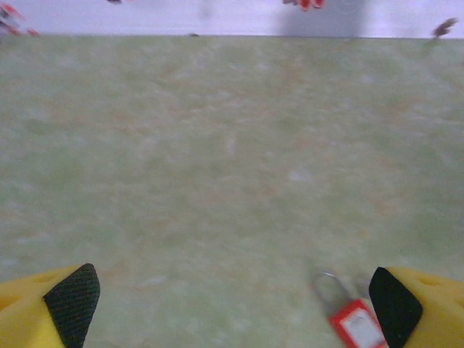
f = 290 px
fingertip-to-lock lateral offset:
119 mm right
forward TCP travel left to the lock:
105 mm
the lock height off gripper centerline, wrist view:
193 mm down
